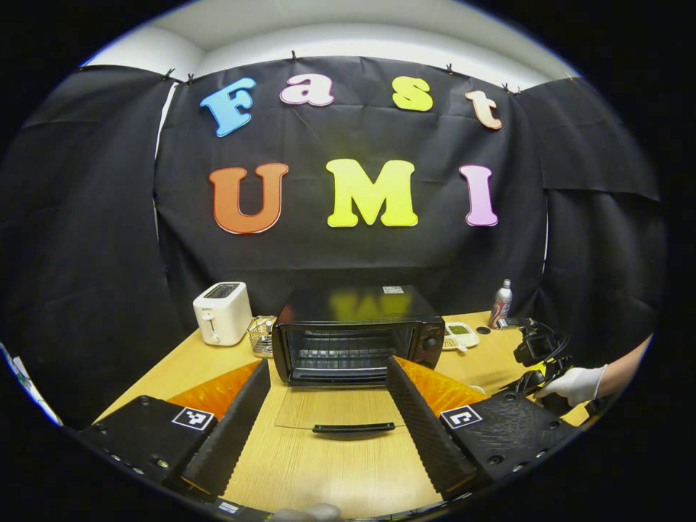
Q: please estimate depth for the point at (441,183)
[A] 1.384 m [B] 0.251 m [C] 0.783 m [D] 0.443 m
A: [C] 0.783 m
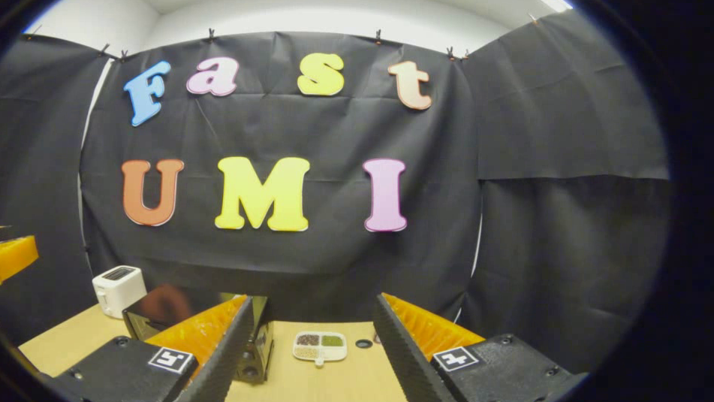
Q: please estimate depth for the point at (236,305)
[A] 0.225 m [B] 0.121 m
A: [B] 0.121 m
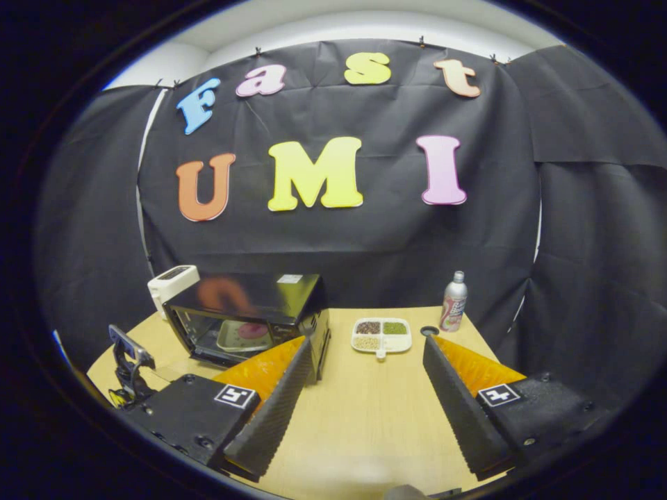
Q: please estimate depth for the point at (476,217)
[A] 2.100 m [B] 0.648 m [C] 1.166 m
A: [B] 0.648 m
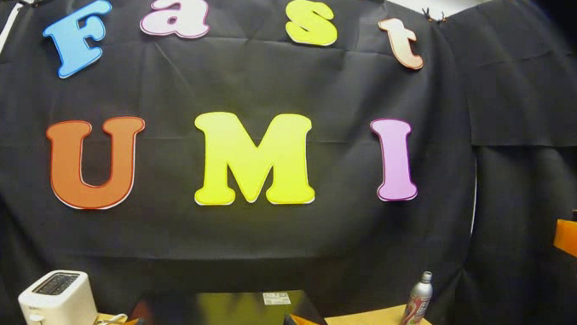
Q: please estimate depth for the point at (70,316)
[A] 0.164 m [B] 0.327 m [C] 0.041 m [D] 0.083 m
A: [B] 0.327 m
